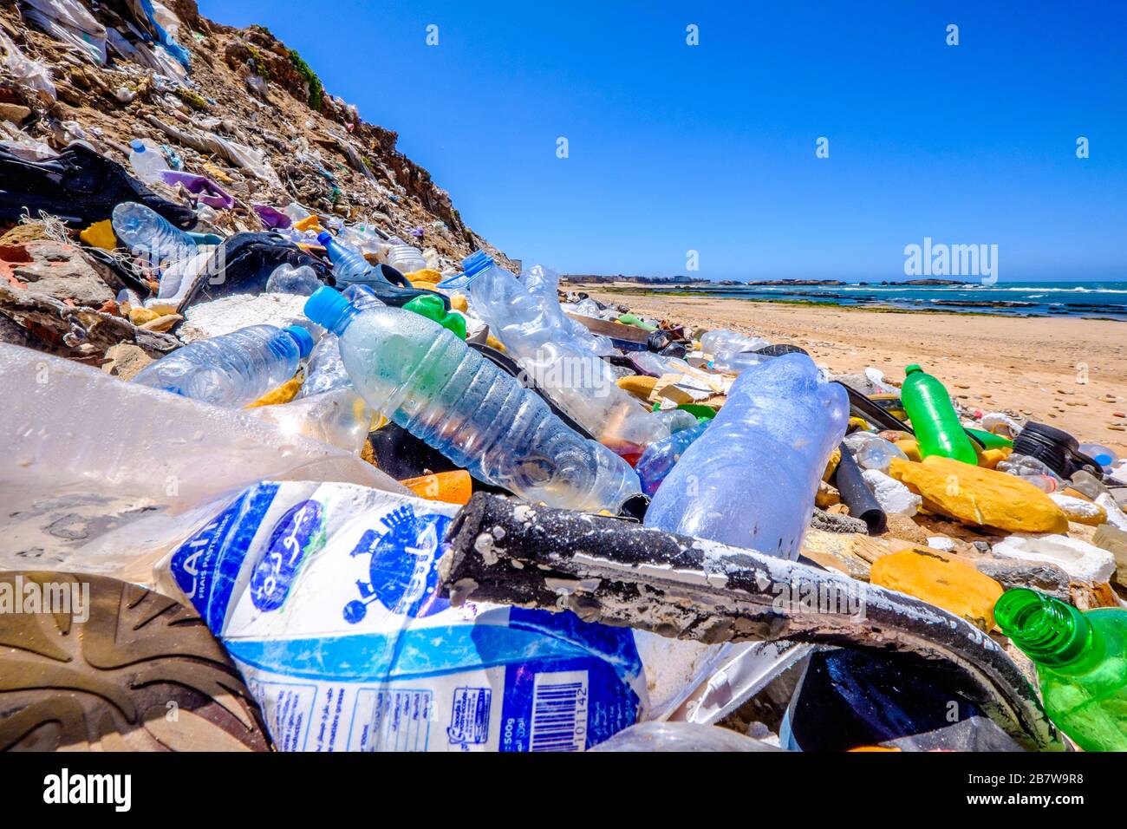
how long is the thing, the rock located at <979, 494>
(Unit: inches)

6.8

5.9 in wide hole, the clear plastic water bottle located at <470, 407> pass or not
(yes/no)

yes

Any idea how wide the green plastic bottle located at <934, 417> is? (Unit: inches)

2.4

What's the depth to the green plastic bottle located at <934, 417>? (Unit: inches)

29.2

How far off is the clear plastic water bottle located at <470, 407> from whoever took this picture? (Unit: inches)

19.9

